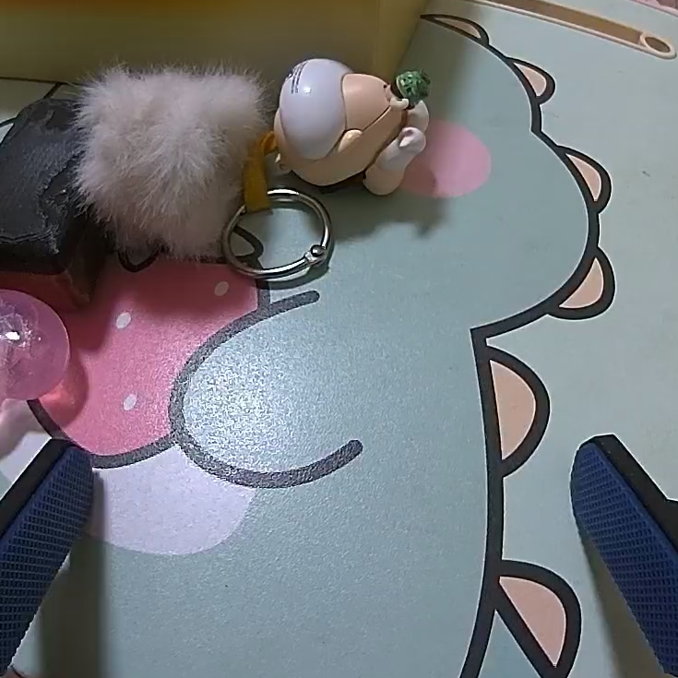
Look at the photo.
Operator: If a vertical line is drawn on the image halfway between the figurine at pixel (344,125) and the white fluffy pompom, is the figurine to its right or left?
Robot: right
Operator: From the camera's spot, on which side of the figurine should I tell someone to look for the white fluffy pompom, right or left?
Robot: left
